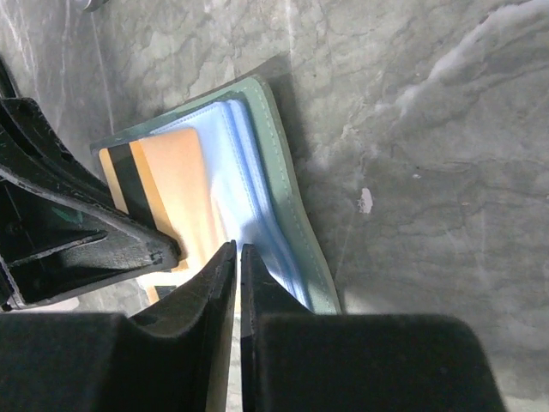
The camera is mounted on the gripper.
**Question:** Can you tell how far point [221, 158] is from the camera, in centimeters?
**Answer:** In camera coordinates, point [221, 158] has a depth of 13.9 centimeters.

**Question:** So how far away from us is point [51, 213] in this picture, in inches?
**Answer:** The z-distance from the camera to point [51, 213] is 6.8 inches.

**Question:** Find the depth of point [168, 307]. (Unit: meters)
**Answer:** From the viewpoint of this photo, point [168, 307] is 0.081 meters away.

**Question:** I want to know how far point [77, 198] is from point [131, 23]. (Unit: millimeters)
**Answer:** The distance of point [77, 198] from point [131, 23] is about 82 millimeters.

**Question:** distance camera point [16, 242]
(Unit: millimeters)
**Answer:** The z-distance from the camera to point [16, 242] is 171 millimeters.

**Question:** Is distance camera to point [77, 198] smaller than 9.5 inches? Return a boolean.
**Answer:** True

